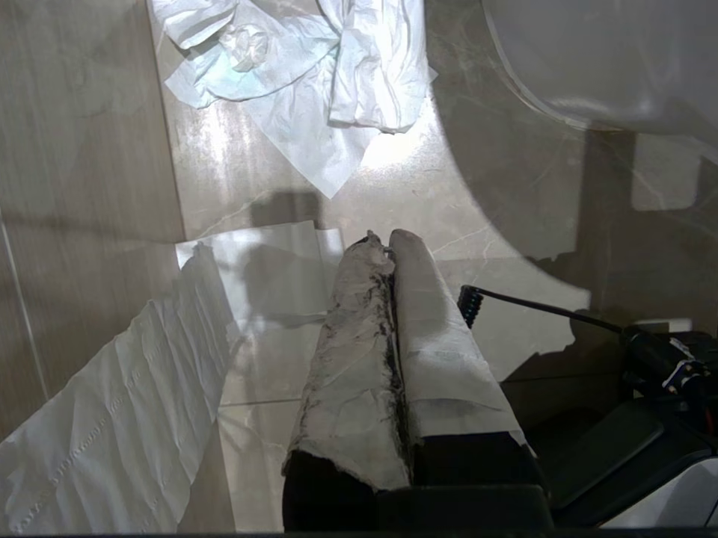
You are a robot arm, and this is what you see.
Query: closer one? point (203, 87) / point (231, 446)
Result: The nearer one is point (203, 87).
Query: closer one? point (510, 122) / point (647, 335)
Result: The nearer one is point (647, 335).
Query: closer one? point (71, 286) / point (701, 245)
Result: The nearer one is point (71, 286).
